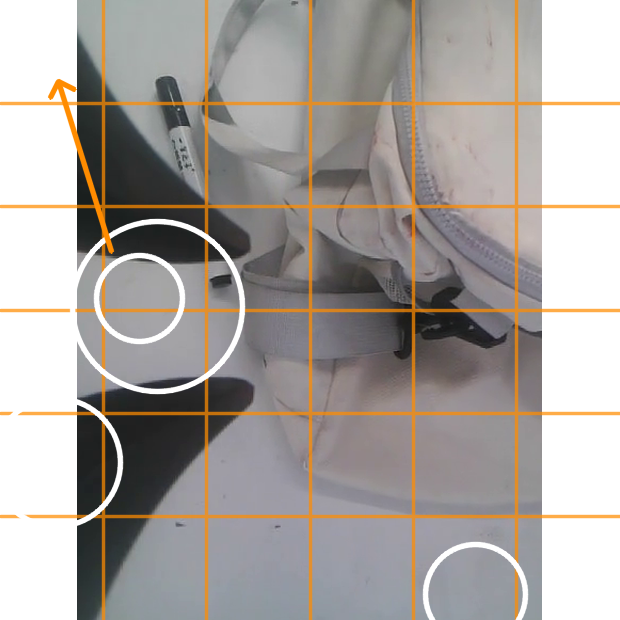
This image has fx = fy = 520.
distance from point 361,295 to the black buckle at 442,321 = 5.2 centimeters
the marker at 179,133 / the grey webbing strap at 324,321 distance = 15.6 centimeters
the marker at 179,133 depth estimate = 34.4 centimeters
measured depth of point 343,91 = 32.4 centimeters
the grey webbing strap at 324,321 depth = 30.2 centimeters
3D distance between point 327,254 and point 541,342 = 15.5 centimeters
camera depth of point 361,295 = 31.8 centimeters
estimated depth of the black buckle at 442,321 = 31.5 centimeters
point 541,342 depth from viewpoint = 34.0 centimeters
